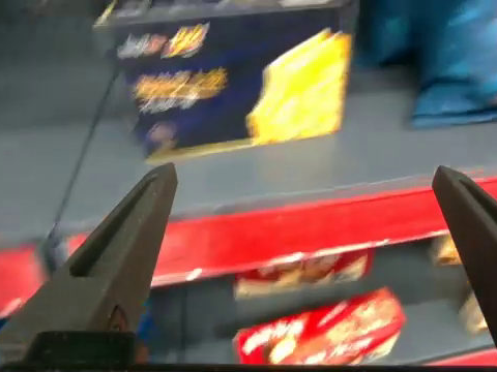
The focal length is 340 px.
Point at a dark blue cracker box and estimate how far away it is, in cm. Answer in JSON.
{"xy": [233, 63], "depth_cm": 25.7}
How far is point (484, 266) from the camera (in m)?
0.09
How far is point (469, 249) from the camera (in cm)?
10.0
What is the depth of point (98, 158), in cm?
28.8
